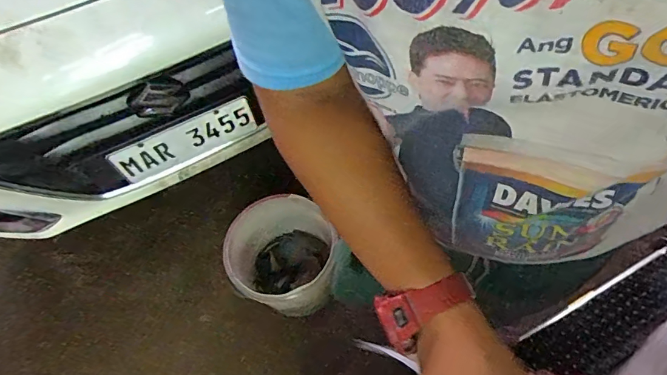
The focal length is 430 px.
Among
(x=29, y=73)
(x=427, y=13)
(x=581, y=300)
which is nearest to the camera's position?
(x=427, y=13)

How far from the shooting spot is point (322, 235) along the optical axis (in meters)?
1.43

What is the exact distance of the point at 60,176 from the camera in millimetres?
1089

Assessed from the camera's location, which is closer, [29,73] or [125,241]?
[29,73]

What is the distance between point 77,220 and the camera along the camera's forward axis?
1285 millimetres

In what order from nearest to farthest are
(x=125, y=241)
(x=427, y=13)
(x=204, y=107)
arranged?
(x=427, y=13), (x=204, y=107), (x=125, y=241)

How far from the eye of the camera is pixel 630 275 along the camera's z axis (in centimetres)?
88.0

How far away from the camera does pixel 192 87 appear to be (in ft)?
3.65

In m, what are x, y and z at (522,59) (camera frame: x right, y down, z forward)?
(0.104, -0.070, 0.232)

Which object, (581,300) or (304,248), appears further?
(304,248)

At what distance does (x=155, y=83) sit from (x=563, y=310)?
3.415ft

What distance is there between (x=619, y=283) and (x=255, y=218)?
0.92 metres

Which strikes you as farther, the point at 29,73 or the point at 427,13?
the point at 29,73

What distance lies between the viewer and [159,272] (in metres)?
1.37

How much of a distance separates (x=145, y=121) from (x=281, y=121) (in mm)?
849

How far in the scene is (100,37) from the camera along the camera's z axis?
93.9cm

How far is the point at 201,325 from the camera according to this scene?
1.39 metres

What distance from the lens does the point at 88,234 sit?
131.5 centimetres

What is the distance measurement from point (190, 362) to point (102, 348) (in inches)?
9.81

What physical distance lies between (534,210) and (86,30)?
945mm

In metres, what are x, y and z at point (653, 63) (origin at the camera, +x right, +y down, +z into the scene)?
(0.158, -0.061, 0.206)

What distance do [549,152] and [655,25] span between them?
11.3cm

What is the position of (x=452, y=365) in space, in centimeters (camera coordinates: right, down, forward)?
(8.7, 13.0, 30.6)
